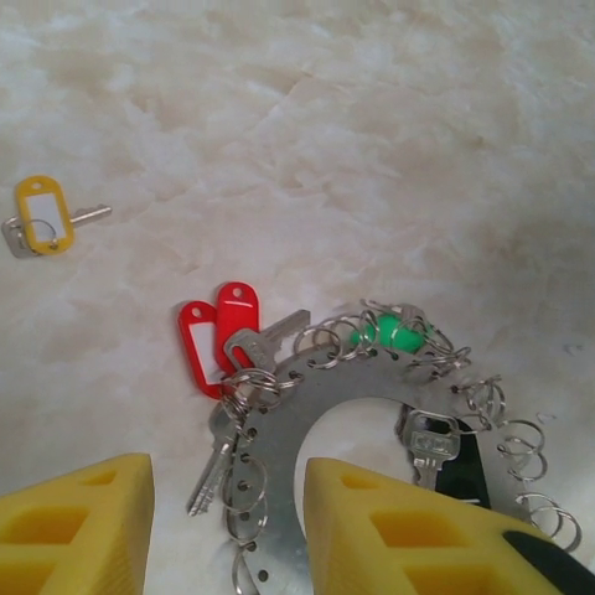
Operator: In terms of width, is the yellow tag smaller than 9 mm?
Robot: no
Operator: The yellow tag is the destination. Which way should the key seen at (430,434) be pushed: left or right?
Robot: left
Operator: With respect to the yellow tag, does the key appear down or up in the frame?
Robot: down
